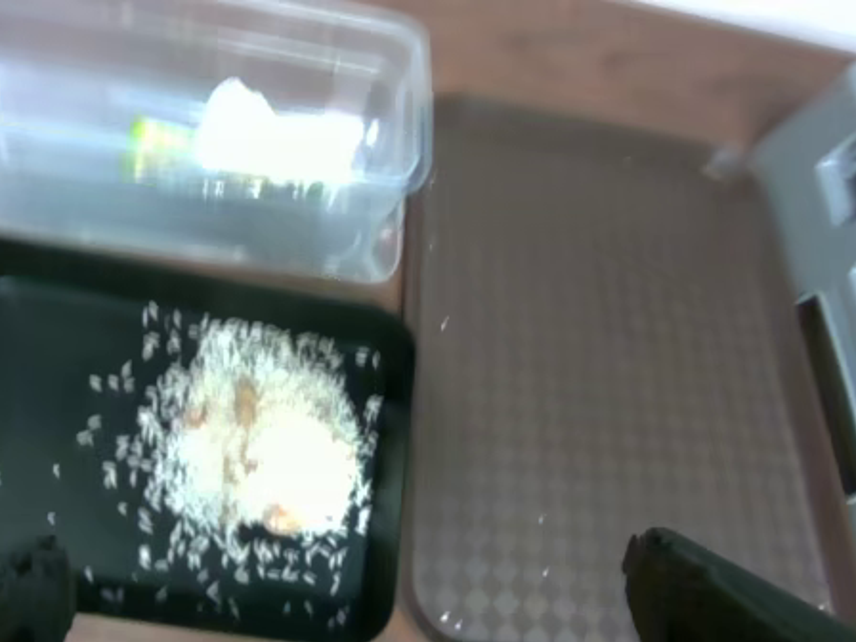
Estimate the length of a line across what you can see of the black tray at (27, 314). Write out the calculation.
Real size ≈ 18.9 cm
Edges: (96, 612), (143, 264)
Apparent size = √((143 − 96)² + (612 − 264)²) = 351 px
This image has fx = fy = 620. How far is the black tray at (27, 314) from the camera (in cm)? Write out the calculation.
Depth = focal length × real size ÷ apparent size = 620 × 18.9 ÷ 351 = 33.4 cm
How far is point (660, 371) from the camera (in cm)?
43.1
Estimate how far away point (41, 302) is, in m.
0.374
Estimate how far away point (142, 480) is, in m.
0.342
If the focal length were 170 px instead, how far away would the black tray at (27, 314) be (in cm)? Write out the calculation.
Depth = focal length × real size ÷ apparent size = 170 × 18.9 ÷ 351 = 9.2 cm
